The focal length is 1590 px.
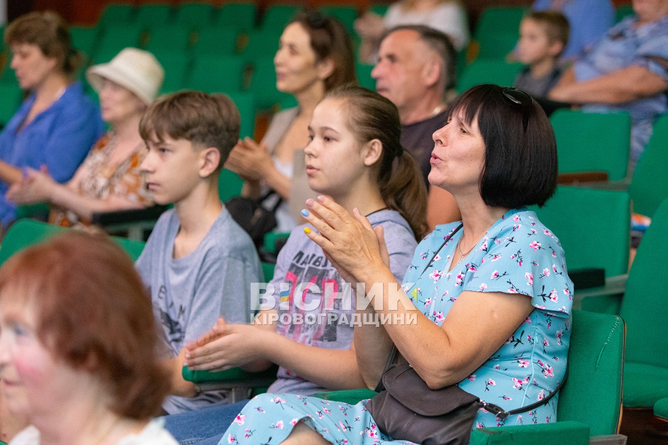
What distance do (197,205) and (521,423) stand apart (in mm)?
1559

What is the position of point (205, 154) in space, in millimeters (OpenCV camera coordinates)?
(-341, -180, 4209)

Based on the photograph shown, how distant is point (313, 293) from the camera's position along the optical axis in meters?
3.73

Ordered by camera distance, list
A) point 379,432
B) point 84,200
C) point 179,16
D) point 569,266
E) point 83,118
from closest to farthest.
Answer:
1. point 379,432
2. point 569,266
3. point 84,200
4. point 83,118
5. point 179,16

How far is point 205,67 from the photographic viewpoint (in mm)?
10077

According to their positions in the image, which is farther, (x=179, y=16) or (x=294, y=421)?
(x=179, y=16)

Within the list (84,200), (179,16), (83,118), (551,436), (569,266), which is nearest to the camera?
(551,436)

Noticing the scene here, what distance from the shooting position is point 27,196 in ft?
20.0

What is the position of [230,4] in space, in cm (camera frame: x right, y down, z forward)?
(-90, -190, 1382)

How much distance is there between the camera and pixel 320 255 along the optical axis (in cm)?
382

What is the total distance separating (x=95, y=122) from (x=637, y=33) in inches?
94.0

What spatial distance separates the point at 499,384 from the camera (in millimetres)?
2848

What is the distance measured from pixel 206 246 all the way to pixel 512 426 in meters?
1.60

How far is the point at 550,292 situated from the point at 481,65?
5675mm

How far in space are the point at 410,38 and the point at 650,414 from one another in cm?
217

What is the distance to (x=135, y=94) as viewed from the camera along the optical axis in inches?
241

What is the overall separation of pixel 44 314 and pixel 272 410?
3.27 ft

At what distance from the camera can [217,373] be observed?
3473mm

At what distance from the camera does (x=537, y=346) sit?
2.88m

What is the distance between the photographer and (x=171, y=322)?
3.96 metres

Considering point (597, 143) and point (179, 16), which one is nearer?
point (597, 143)

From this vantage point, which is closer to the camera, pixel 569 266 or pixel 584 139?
pixel 569 266

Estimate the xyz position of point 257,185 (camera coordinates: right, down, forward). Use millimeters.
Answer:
(-277, -134, 5767)
